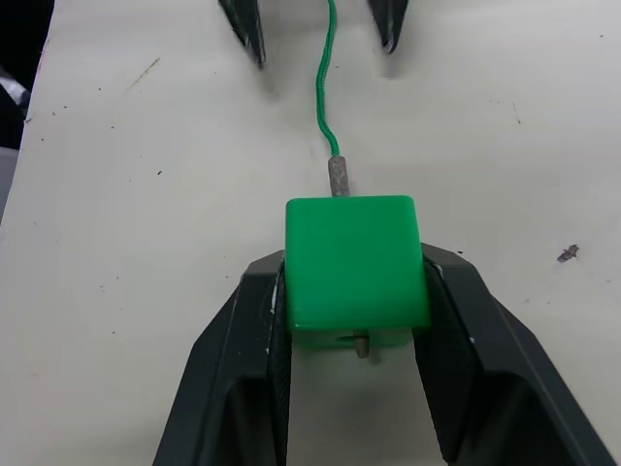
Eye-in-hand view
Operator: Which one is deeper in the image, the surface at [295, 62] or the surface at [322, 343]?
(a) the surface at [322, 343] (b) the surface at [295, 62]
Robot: (b)
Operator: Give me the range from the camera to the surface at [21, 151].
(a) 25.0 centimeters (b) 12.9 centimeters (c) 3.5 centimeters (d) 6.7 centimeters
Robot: (b)
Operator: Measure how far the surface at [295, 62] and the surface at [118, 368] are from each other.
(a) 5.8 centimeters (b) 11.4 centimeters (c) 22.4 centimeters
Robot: (b)
